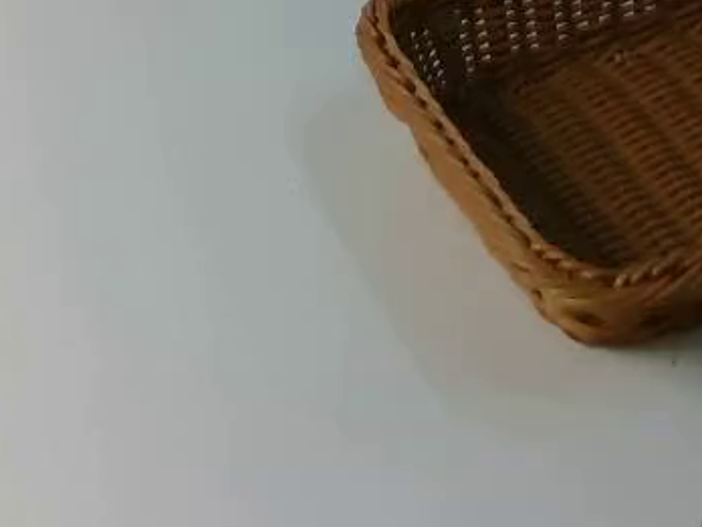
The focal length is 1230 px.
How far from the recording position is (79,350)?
503mm

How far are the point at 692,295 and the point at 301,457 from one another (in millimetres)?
156

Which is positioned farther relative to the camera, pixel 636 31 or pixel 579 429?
pixel 636 31

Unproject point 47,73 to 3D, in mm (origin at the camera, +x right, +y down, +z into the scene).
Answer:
(-152, -95, 615)

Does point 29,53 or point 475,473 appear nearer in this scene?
point 475,473

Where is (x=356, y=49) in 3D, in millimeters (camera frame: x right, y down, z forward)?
(3, -106, 612)

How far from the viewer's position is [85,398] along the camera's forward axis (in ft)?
1.600

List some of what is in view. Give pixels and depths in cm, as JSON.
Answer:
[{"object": "basket", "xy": [690, 89], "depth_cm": 57.3}]

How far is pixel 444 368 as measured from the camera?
485 millimetres

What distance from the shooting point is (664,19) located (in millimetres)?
599

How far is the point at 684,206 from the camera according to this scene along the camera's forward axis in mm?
528

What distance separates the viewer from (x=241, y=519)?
17.79 inches

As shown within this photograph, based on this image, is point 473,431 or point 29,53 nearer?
point 473,431

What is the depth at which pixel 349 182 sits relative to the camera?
1.812 feet

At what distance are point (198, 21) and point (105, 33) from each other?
0.048 meters

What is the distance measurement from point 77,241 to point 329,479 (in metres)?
0.167

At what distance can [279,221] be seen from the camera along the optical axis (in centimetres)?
54.2

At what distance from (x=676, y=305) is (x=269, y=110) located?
216 millimetres
